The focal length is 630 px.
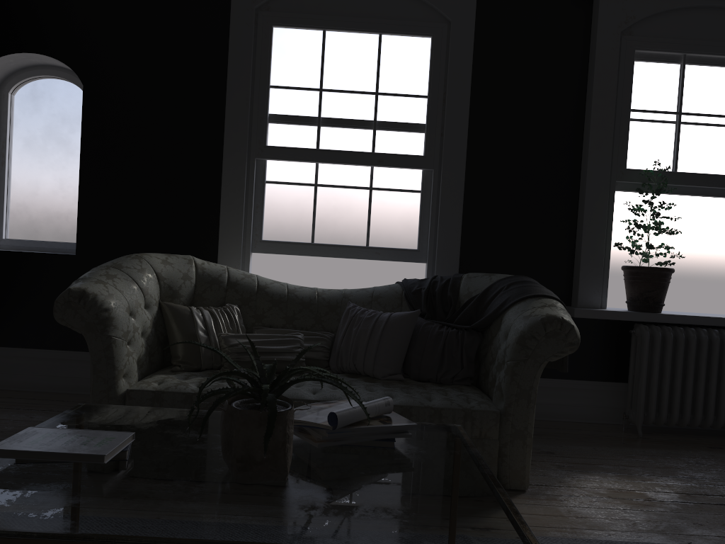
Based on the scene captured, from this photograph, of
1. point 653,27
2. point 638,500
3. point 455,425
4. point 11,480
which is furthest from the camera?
point 653,27

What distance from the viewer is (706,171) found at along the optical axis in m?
4.87

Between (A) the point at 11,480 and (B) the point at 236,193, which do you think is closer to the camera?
(A) the point at 11,480

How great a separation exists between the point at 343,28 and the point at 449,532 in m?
4.20

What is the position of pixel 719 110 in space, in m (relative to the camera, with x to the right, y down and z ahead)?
(2.76, -1.34, 4.85)

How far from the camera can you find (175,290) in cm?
400

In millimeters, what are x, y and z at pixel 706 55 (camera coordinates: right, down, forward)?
(2645, -1758, 4821)

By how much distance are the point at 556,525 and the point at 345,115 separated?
3242 millimetres

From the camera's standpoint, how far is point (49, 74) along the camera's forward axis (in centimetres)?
513

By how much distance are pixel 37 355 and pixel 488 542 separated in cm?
451

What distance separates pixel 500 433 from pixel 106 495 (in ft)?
7.52

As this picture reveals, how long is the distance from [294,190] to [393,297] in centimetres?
125

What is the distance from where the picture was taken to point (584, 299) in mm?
4831

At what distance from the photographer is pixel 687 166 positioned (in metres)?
4.86

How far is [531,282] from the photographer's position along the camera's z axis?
3.84 metres

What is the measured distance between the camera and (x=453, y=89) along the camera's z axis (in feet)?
15.6

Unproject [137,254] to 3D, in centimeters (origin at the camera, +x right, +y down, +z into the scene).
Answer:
(-142, -19, 397)

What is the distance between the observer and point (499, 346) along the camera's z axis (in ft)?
11.8

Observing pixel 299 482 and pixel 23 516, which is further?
pixel 299 482

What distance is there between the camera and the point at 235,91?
15.5ft

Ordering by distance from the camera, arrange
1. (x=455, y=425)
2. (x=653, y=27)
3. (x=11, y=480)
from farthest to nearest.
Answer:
(x=653, y=27), (x=455, y=425), (x=11, y=480)

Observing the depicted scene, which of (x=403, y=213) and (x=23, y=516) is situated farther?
(x=403, y=213)

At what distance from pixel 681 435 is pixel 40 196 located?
5.43 meters
